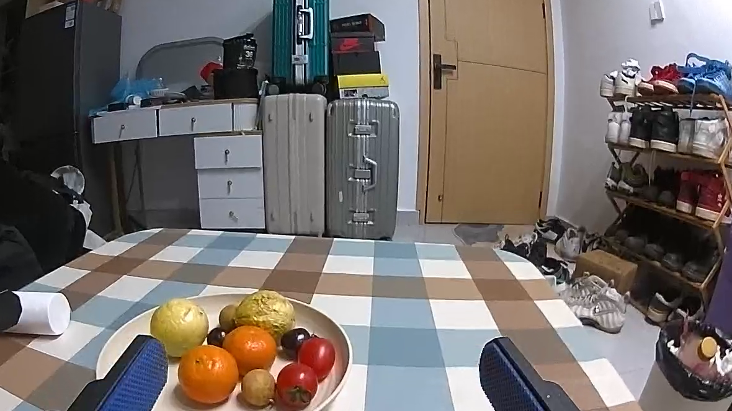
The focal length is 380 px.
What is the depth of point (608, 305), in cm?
103.1
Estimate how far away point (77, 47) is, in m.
1.587
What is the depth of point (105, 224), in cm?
203.9
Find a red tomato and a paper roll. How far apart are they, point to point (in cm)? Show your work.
Red tomato: pixel (297, 382), depth ≈ 23.7 cm
Paper roll: pixel (45, 312), depth ≈ 29.3 cm
Offset in the image plane ≈ 25.5 cm
Depth offset = 29.3 - 23.7 = 5.6 cm
Straight-line distance = sqrt(offset in the image plane^2 + depth offset^2) = sqrt(25.5^2 + 5.6^2) = 26.1 cm
